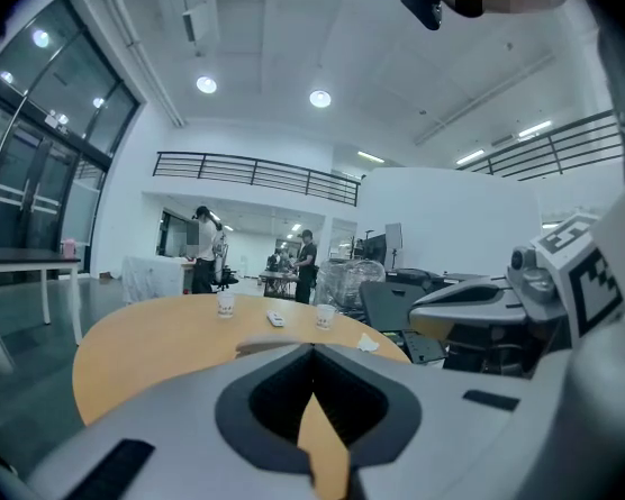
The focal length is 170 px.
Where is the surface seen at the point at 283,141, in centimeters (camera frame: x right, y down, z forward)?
(-77.1, -301.2, 421.4)

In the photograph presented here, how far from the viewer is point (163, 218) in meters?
4.396

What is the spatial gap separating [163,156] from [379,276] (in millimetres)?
5979

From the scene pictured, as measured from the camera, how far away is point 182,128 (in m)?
3.667

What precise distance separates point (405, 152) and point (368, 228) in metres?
3.349

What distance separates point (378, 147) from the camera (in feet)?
15.169

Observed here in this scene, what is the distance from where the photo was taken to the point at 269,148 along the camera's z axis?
162.31 inches

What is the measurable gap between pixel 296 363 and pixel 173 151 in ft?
19.615

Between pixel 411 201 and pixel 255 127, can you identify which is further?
pixel 255 127

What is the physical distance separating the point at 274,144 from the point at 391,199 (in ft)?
11.003

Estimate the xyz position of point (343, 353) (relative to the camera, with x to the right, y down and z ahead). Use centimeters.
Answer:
(1.9, 6.3, 9.2)

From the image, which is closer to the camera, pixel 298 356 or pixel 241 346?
pixel 298 356

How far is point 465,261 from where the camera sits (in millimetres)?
1600

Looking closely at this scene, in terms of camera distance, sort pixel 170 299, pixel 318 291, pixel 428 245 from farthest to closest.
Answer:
pixel 428 245 > pixel 318 291 > pixel 170 299

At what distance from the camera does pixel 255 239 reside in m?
5.617

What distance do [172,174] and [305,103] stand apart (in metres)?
3.915

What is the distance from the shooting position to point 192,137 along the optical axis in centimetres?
372.8

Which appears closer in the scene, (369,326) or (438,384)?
(438,384)

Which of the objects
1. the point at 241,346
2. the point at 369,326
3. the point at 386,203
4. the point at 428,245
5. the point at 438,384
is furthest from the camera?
the point at 386,203

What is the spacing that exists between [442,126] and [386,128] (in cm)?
165.3

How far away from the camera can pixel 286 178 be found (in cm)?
412.7

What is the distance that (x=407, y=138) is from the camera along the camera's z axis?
165.13 inches

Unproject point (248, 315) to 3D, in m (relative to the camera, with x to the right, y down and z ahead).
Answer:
(-0.261, 0.267, 0.641)
